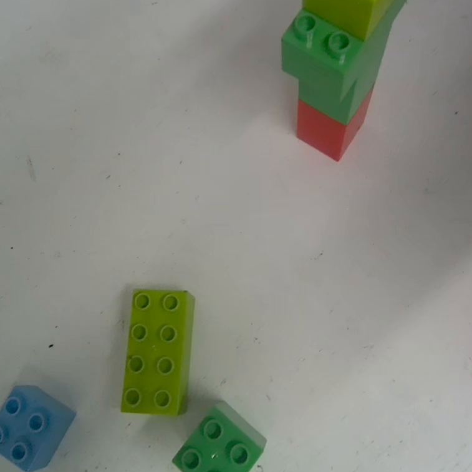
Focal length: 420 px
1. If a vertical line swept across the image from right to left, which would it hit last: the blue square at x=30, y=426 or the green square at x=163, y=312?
the blue square
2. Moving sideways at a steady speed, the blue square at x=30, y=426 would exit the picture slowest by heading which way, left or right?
right
